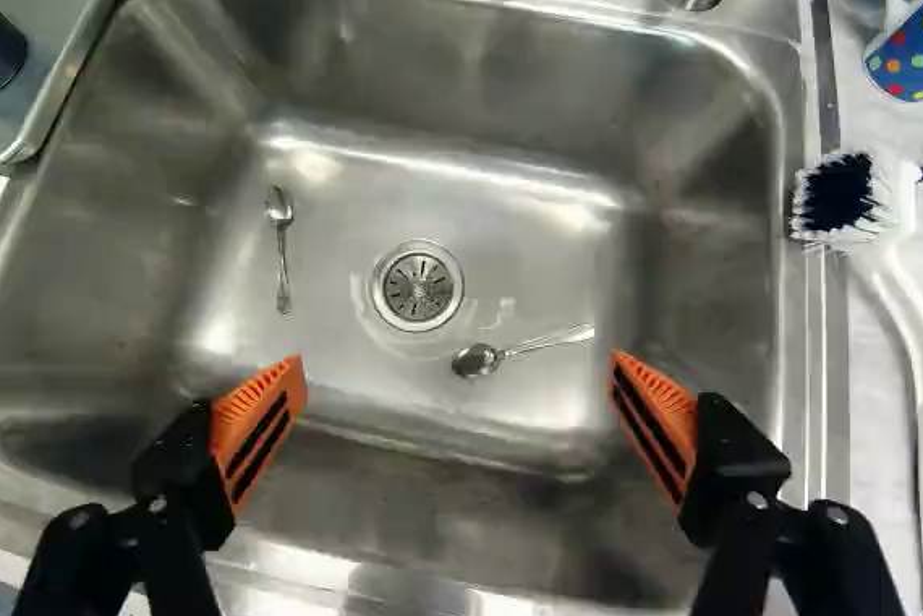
Would you mind estimating how wide the round drain near [418, 281] is? Answer: Somewhere near 11.1 cm.
